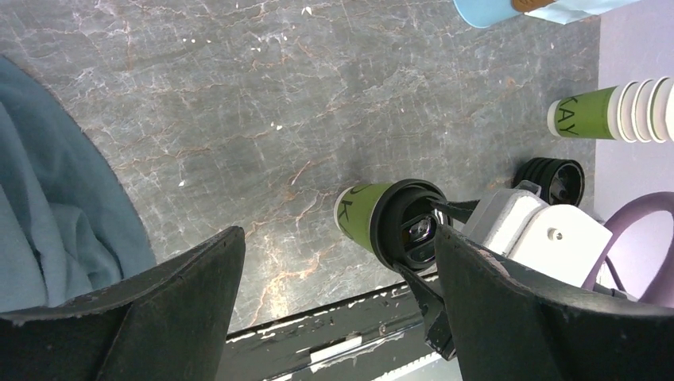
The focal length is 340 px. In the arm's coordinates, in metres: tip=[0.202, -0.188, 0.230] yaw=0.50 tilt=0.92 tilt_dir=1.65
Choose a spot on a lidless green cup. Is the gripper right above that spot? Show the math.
Lidless green cup: pixel (382, 210)
Spot straight below the gripper: (235, 197)
Offset right in the image ≈ 0.107 m
Offset up in the image ≈ -0.009 m
Image right, in the arm's axes = (cos(yaw), sin(yaw)) = (cos(0.50), sin(0.50)) = (0.878, 0.479)
Image up, in the arm's axes = (-sin(yaw), cos(yaw)) = (-0.479, 0.878)
Move = offset right * image right + offset up * image up = 0.107 * (0.878, 0.479) + (-0.009) * (-0.479, 0.878) = (0.098, 0.043) m
Target = tip + move = (0.202, -0.188) + (0.098, 0.043) = (0.300, -0.145) m
Distance to move = sqrt(0.098^2 + 0.043^2) = 0.107 m
Lined up (within 0.02 m)? 0.107 >= 0.02, so no
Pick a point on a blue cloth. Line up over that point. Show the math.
Blue cloth: pixel (73, 237)
Spot straight below the gripper: (235, 197)
Offset right in the image ≈ -0.122 m
Offset up in the image ≈ -0.017 m
Image right, in the arm's axes = (cos(yaw), sin(yaw)) = (cos(0.50), sin(0.50)) = (0.878, 0.479)
Image up, in the arm's axes = (-sin(yaw), cos(yaw)) = (-0.479, 0.878)
Move = offset right * image right + offset up * image up = -0.122 * (0.878, 0.479) + (-0.017) * (-0.479, 0.878) = (-0.099, -0.073) m
Target = tip + move = (0.202, -0.188) + (-0.099, -0.073) = (0.103, -0.261) m
Distance to move = sqrt((-0.099)^2 + (-0.073)^2) = 0.123 m
Lined up before the move (within 0.02 m)? 0.123 >= 0.02, so no
